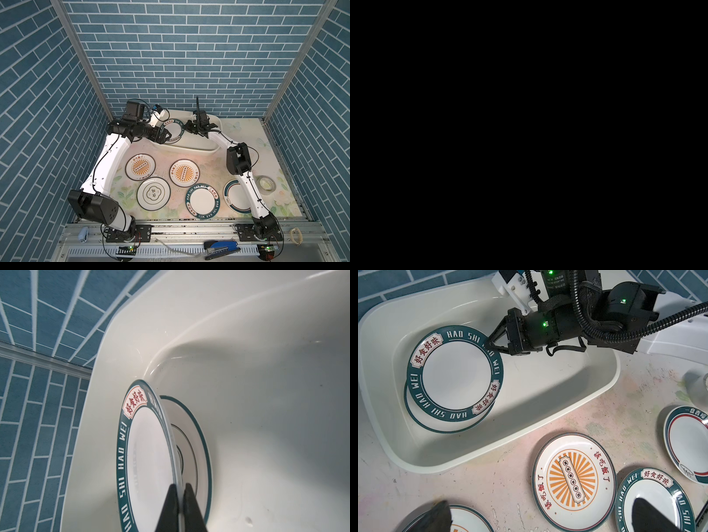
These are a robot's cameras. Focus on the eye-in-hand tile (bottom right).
Query: In which direction and by how much should the end effector translate sideways to align with the held plate near column 454, row 376 in millimeters? No need to be exact. Answer in JSON. Positive means right.
Result: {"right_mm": -180}
Query: What is the remaining forward travel for the fingers to reach the held plate near column 454, row 376 in millimeters? No need to be exact. Answer in JSON.
Result: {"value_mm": 321}
